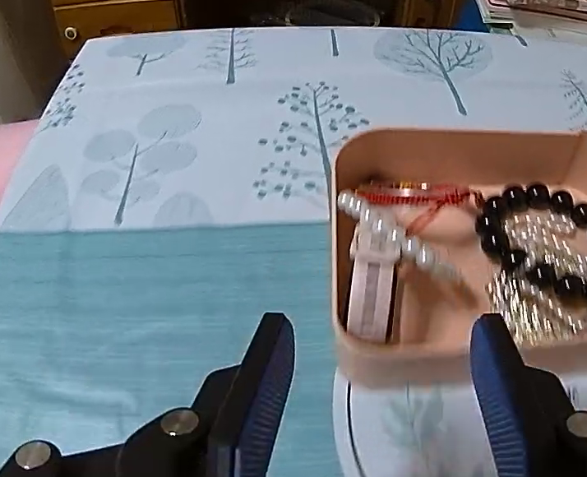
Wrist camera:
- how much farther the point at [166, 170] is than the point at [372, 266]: 11.6 centimeters
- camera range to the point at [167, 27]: 107.5 centimeters
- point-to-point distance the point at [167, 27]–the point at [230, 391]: 114.3 centimeters
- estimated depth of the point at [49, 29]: 114.2 centimeters
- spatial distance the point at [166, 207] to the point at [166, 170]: 3.1 centimeters
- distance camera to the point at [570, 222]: 26.3 centimeters
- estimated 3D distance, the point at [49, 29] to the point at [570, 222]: 131.2 centimeters
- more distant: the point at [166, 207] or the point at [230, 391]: the point at [166, 207]
